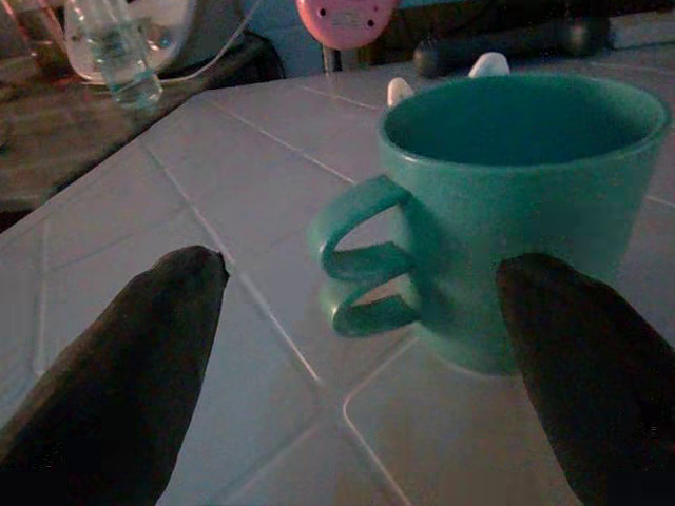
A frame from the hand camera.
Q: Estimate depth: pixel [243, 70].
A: ~76.2 cm
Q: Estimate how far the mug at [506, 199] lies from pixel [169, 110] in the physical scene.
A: ~57.0 cm
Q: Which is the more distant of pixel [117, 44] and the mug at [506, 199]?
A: Pixel [117, 44]
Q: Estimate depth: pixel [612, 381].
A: ~6.3 cm
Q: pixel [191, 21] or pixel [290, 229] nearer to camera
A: Pixel [290, 229]
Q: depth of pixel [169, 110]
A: ~57.6 cm
